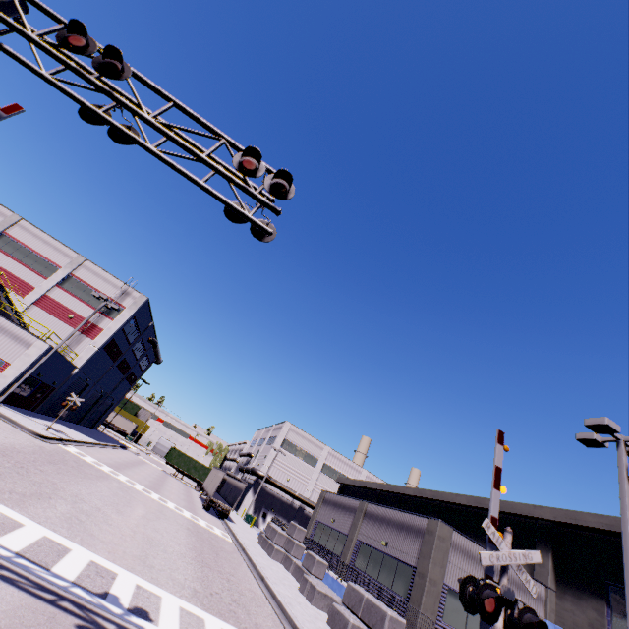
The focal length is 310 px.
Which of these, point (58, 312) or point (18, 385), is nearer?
point (18, 385)

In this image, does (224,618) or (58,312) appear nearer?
(224,618)

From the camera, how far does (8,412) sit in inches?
847

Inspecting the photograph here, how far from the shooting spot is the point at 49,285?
33.6 m

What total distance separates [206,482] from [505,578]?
43413mm

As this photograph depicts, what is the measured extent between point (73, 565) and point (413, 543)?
1706cm

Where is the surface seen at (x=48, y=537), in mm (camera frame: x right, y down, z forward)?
(-7271, 6088, 8602)

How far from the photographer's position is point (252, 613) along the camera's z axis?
11.7m

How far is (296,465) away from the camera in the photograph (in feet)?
168

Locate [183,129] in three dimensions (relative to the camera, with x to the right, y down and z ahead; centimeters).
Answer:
(-294, -416, 706)

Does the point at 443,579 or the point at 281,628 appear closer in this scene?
the point at 281,628

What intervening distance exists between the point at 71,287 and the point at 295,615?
122 feet

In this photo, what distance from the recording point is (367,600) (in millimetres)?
15016

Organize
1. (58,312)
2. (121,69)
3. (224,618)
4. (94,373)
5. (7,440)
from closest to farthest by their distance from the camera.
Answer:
1. (121,69)
2. (224,618)
3. (7,440)
4. (58,312)
5. (94,373)

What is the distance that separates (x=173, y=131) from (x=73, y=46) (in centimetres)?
219

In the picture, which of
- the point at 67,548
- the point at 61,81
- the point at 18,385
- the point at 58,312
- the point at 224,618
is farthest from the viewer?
the point at 58,312

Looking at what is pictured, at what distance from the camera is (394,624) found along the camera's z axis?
13492mm

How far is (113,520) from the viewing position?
514 inches

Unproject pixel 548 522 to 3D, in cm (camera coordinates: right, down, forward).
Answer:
(1491, 1322, 2000)

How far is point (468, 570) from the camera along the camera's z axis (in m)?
17.0

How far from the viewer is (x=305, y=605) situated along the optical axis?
52.3 ft

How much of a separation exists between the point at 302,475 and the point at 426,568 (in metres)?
37.9

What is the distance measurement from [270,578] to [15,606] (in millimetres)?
15713
